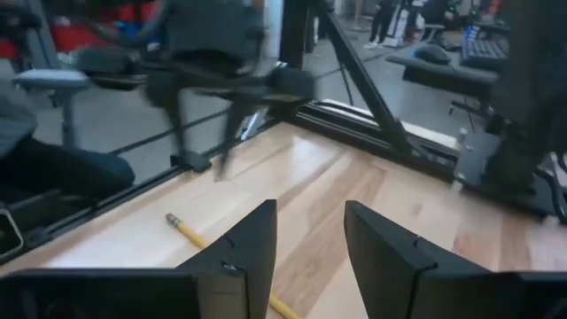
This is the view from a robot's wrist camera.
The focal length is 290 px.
closer: the spot at pixel (376,198) or the spot at pixel (85,207): The spot at pixel (85,207)
range to the spot at pixel (135,184): 13.8 in
depth at the spot at pixel (217,29): 7.4 in
depth of the spot at pixel (427,191): 15.5 in
measured depth of the spot at pixel (258,202): 13.5 in
the spot at pixel (211,224) range from camera: 12.1 in
the spot at pixel (211,224) ↔ the spot at pixel (258,202) distance: 2.4 in
